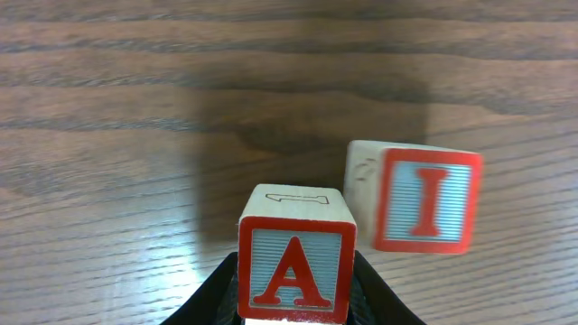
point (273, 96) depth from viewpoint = 0.105 m
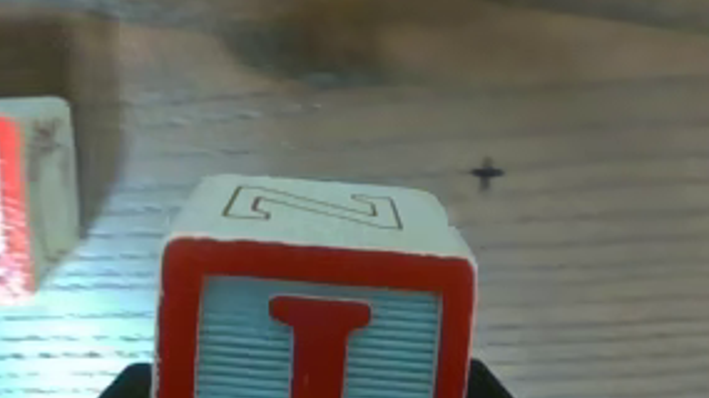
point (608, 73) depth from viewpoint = 0.156 m
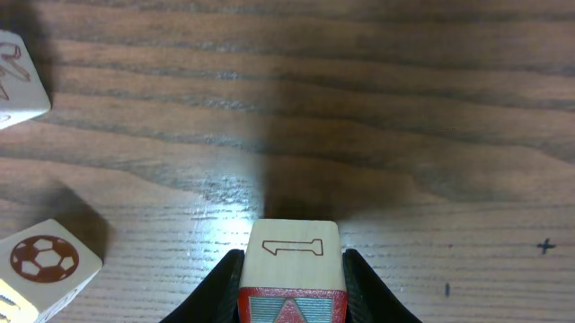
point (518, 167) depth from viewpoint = 0.103 m
